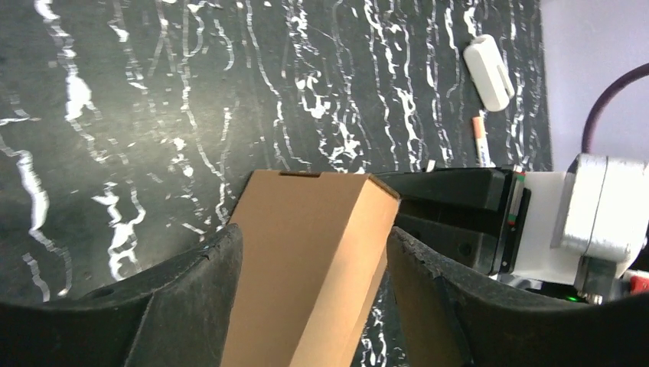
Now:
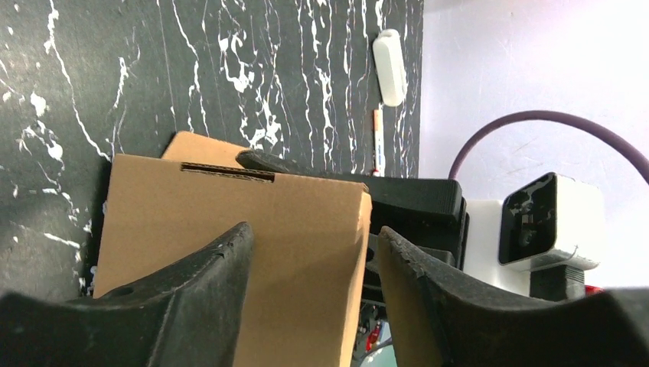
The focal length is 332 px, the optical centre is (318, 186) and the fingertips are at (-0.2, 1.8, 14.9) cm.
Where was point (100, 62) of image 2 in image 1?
[213, 113]
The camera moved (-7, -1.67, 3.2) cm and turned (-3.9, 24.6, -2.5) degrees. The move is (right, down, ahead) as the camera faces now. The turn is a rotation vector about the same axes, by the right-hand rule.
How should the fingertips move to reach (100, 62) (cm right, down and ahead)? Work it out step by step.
In image 1: (213, 113)
Lens distortion: small
Corrected for the turn = (213, 113) rotated by (3.9, -24.6, 2.5) degrees = (18, 54)
Disparity in x = 18 - 100 = -82 px
Pixels from centre = 18 - 318 = -300 px
Depth = (focal length × move right - pixels from centre × move ahead) / disparity = (332 × (-7) - (-300) × 3.2) / (-82) = (-2324 - (-960)) / (-82) = -1364 / (-82) = 16.6 cm
Right of the camera ≈ -11.1 cm
Down from the camera ≈ -6.3 cm
Offset = (right, down, depth) - fingertips = (-11.1, -6.3, 16.6) - (-0.2, 1.8, 14.9) = (-10.9, -8.1, 1.7) cm
Would closing now pinch that exact spot? no
